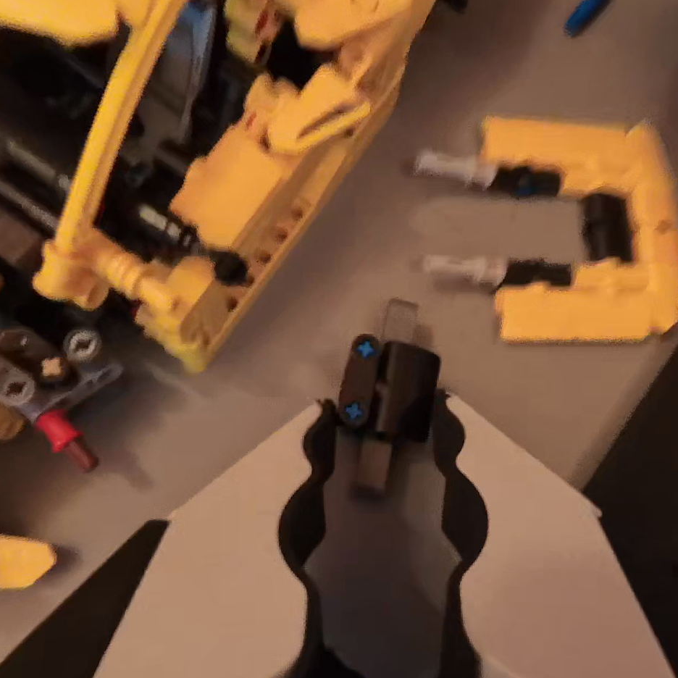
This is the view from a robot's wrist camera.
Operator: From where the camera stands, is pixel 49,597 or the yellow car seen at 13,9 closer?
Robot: the yellow car seen at 13,9
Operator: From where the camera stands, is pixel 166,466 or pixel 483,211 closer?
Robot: pixel 166,466
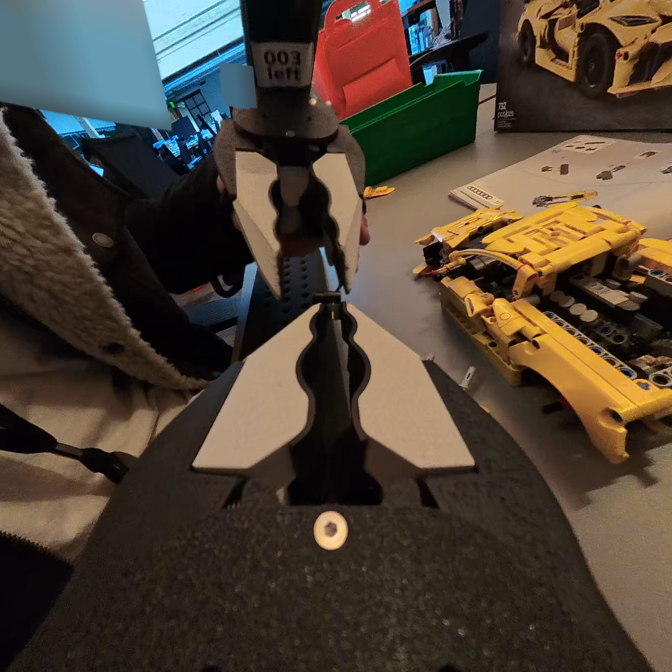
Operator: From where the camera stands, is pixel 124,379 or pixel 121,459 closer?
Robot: pixel 121,459
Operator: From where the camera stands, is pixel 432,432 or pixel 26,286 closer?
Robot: pixel 432,432
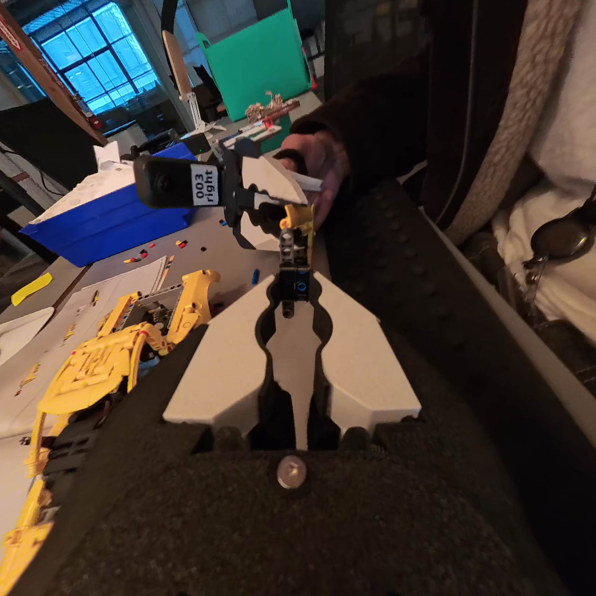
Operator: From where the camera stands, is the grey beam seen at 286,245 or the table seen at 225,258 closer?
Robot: the grey beam
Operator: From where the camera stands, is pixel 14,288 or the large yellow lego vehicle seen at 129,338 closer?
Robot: the large yellow lego vehicle seen at 129,338
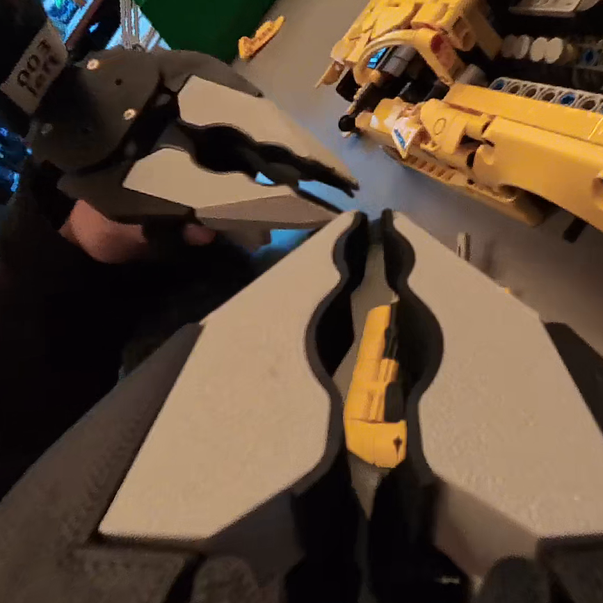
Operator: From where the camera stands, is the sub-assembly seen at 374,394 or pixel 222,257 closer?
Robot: the sub-assembly seen at 374,394
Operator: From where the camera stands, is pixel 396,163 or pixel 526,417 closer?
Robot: pixel 526,417
